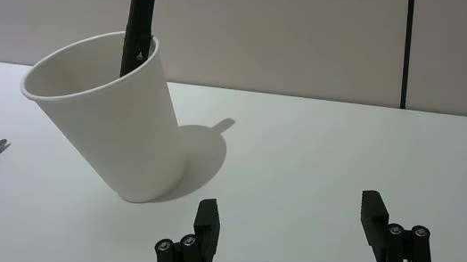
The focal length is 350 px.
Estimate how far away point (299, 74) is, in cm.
36.2
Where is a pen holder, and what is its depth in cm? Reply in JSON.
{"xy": [113, 122], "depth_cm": 22.9}
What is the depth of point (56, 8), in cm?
45.8
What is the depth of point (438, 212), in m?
0.256
